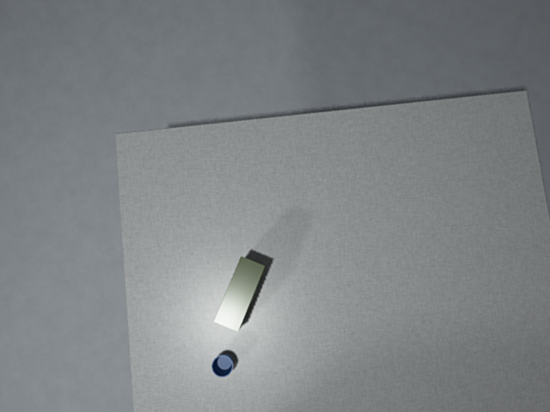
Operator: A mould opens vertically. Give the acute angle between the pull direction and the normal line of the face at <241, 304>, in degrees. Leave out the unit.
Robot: 0
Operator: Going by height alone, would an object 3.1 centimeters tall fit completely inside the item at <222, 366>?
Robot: Yes.
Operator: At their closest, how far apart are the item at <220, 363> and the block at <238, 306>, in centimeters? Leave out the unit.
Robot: 6.9
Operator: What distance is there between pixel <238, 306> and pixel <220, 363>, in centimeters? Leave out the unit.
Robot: 18.8
